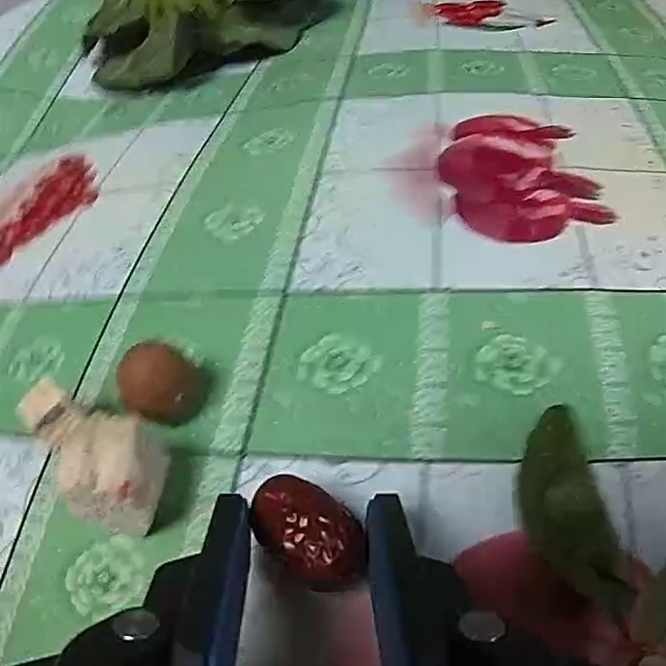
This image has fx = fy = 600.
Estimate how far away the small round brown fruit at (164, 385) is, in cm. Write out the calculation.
Actual size: about 2.3 cm
Opposite edges: (120, 363), (199, 403)
Apparent size = sqrt((199 - 120)^2 + (403 - 363)^2) = 89 px
Depth = focal length * actual size / apparent size = 600 * 2.3 / 89 = 15.5 cm
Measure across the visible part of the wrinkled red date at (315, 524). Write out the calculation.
Actual size: about 1.7 cm
Opposite edges: (284, 563), (335, 501)
Apparent size = sqrt((335 - 284)^2 + (563 - 501)^2) = 80 px
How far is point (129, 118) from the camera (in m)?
0.30
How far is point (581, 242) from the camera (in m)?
0.17
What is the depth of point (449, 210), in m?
0.19
